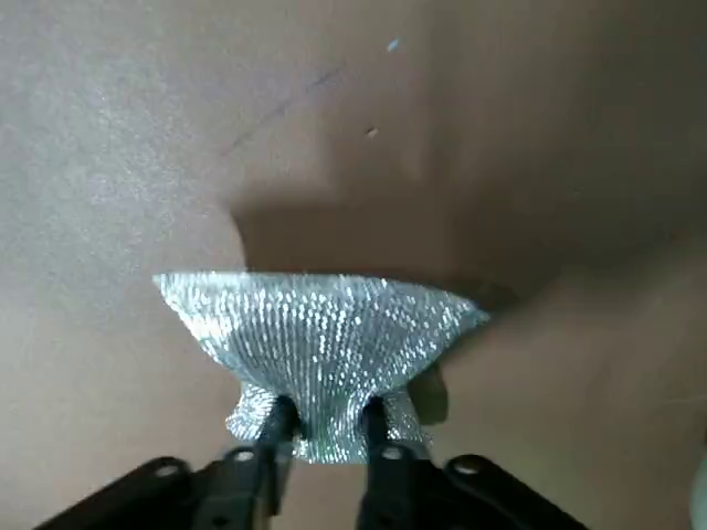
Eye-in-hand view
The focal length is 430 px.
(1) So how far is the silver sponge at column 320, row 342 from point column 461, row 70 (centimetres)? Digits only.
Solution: 8.1
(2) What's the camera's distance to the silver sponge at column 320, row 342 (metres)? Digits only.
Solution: 0.125
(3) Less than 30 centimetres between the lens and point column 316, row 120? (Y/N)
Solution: Y
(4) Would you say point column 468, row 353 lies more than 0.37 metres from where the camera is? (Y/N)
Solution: N
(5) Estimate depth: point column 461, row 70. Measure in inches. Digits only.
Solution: 3.9
